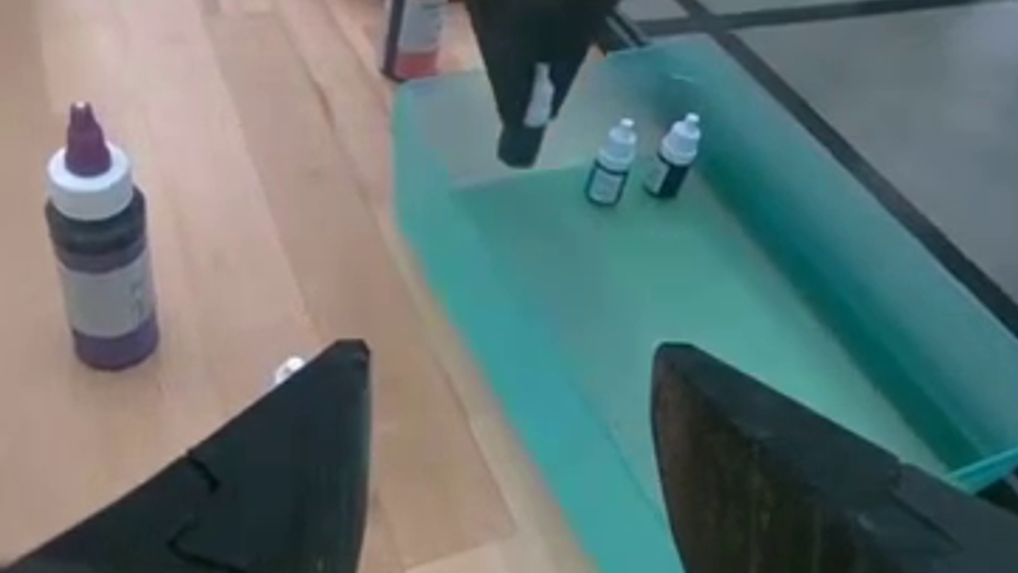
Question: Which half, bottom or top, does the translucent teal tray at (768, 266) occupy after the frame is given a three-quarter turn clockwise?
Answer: Top

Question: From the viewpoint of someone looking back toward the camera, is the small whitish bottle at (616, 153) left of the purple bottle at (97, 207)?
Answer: Yes

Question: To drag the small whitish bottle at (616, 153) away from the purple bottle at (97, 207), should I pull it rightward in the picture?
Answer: Yes

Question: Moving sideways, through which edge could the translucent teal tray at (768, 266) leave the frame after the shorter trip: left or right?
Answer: Right

